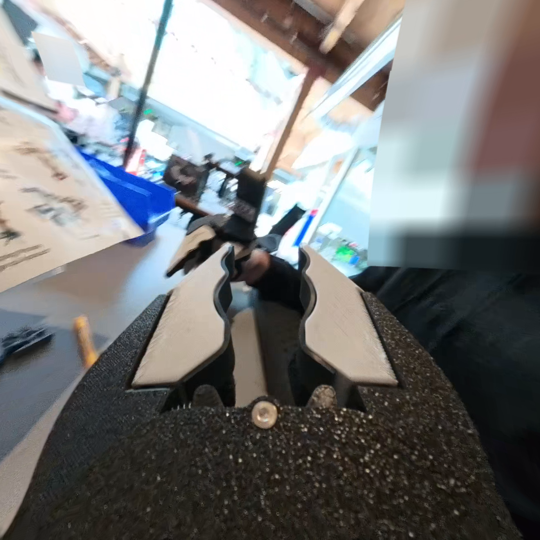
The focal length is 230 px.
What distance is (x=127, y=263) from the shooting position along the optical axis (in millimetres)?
372

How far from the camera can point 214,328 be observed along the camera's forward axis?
0.254 feet

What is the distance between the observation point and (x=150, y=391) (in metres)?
0.060

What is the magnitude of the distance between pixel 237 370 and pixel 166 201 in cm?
52.1

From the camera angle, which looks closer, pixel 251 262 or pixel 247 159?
pixel 251 262

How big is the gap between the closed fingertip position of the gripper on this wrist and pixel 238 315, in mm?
255

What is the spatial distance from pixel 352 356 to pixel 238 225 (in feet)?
1.005

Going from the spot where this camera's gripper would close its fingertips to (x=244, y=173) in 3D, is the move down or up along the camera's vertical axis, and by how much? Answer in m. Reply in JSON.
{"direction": "up", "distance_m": 0.114}

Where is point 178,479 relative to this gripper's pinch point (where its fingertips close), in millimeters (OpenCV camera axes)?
(-17, 54, -110)

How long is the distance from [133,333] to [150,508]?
0.048m

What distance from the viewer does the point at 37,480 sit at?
1.77 inches

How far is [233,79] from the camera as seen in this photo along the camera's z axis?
3904mm

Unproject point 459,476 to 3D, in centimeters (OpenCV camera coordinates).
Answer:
(3.8, 4.1, 4.5)

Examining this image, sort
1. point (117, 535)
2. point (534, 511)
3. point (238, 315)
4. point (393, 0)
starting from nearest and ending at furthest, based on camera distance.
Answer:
point (117, 535), point (534, 511), point (238, 315), point (393, 0)

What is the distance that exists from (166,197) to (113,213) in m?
0.459

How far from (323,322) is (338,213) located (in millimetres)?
4704

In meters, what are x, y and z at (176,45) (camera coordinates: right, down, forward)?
(-1.496, -3.595, 3.636)

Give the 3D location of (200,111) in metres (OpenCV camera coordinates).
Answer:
(-1.265, -2.885, 4.117)

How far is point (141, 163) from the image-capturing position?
4.292 m

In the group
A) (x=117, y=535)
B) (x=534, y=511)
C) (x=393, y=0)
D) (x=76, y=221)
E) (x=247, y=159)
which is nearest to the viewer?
(x=117, y=535)

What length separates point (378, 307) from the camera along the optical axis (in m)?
0.086

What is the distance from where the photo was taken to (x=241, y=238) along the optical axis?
328mm

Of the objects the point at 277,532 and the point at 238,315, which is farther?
the point at 238,315

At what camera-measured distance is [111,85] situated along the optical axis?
3.953 meters

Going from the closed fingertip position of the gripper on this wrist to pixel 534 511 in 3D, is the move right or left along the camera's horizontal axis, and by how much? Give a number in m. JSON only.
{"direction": "right", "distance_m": 0.200}

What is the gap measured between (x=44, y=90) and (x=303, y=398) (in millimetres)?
457
